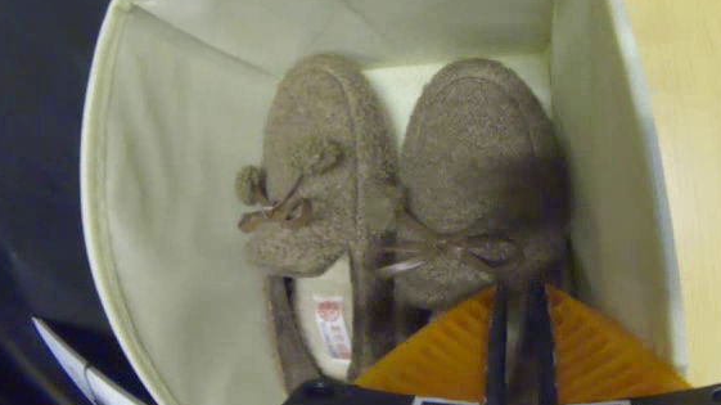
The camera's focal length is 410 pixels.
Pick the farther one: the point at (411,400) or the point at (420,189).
point at (420,189)
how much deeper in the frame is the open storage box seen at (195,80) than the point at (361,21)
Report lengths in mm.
28
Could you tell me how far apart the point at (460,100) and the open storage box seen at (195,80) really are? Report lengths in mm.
145
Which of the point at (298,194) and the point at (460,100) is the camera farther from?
point at (298,194)
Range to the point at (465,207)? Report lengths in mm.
187
